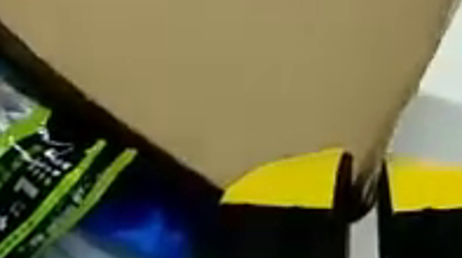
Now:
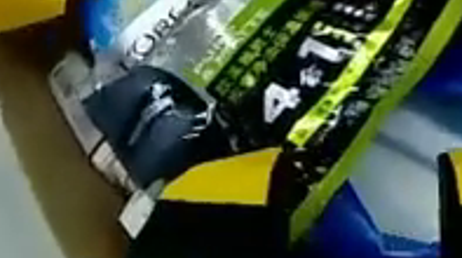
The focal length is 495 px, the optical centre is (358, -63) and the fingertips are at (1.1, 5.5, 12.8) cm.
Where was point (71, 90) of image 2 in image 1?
out of view
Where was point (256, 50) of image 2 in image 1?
out of view
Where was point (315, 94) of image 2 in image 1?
[16, 223]
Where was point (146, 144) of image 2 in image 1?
out of view
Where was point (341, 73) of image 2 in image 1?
[36, 209]
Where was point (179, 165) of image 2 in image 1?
out of view
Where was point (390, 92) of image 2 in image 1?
[58, 230]
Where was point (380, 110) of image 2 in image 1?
[48, 244]
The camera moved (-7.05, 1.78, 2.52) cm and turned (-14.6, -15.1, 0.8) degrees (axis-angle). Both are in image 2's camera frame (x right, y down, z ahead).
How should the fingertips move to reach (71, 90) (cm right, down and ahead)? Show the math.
In image 1: out of view, so can't triangulate
Depth by eye ≈ 22.4 cm
Right of the camera ≈ -15.3 cm
Down from the camera ≈ 8.2 cm
From the fingertips = (right, down, depth) − fingertips = (-15.3, 8.2, 22.4) − (1.1, 5.5, 12.8) = (-16.4, 2.7, 9.6) cm
Between the fingers? no
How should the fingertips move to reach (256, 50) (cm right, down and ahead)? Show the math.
In image 1: out of view, so can't triangulate
Depth by eye ≈ 17.7 cm
Right of the camera ≈ -3.7 cm
Down from the camera ≈ 4.2 cm
From the fingertips = (right, down, depth) − fingertips = (-3.7, 4.2, 17.7) − (1.1, 5.5, 12.8) = (-4.8, -1.3, 4.9) cm
Between the fingers? no
